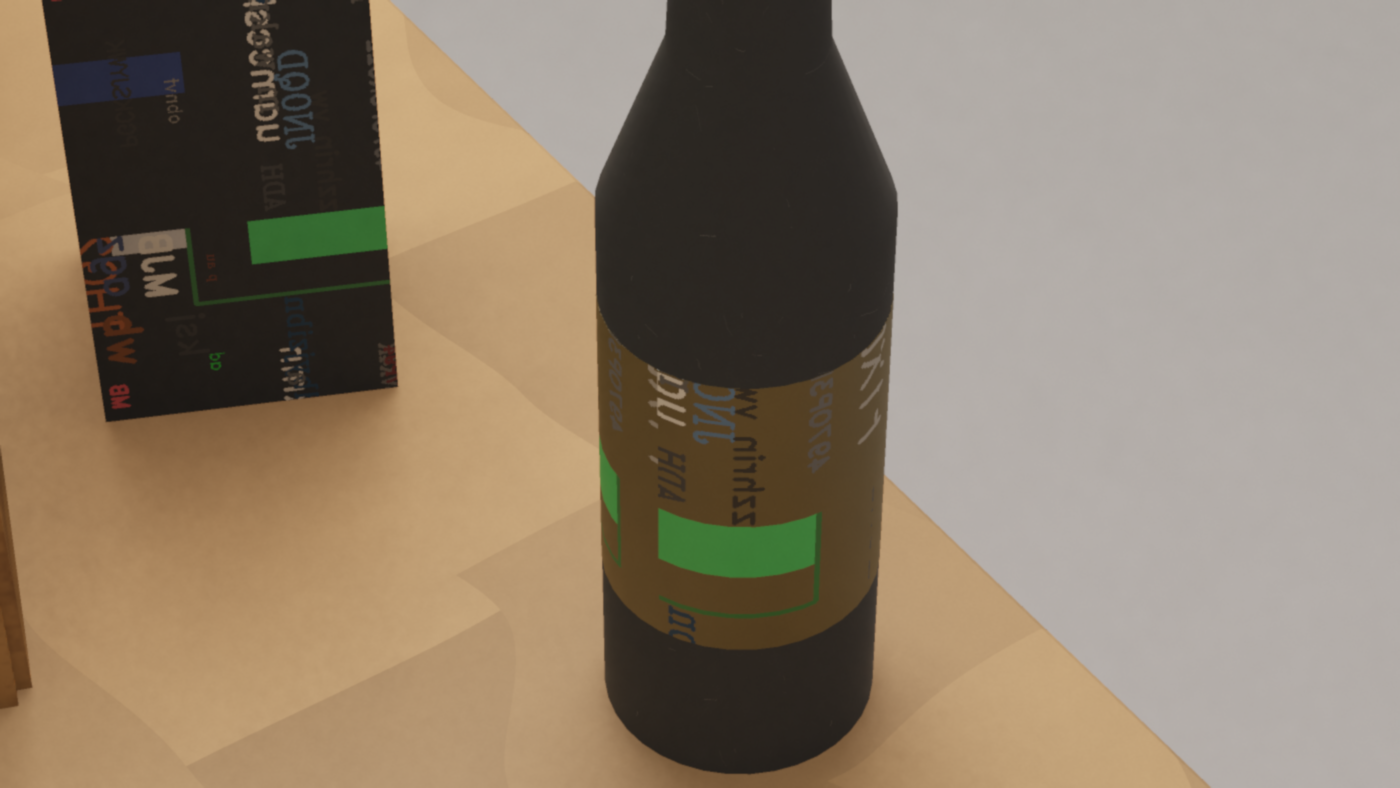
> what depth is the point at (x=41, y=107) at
947 millimeters.
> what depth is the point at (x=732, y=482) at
718 millimeters.
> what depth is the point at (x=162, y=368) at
850 millimeters.
